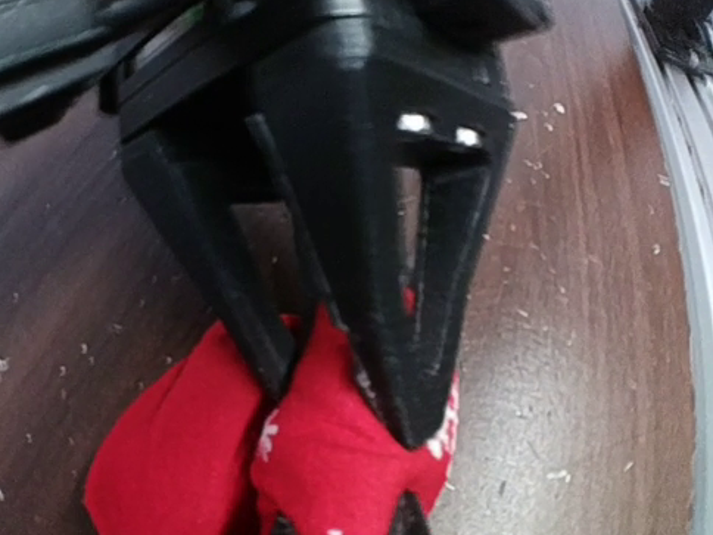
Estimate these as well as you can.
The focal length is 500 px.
Looking through the camera, the sock seen at (360, 460) is about 8.3cm away.
In this image, the depth of the spot at pixel (248, 193) is roughly 11.0cm.
The photo places the spot at pixel (463, 500) at a depth of 11.8cm.
Of the two, the spot at pixel (127, 498) and the spot at pixel (280, 117), the farther is the spot at pixel (127, 498).
Looking through the camera, the spot at pixel (595, 532) is about 11.5cm away.
The spot at pixel (595, 532) and the sock seen at (360, 460) are 8.4cm apart.
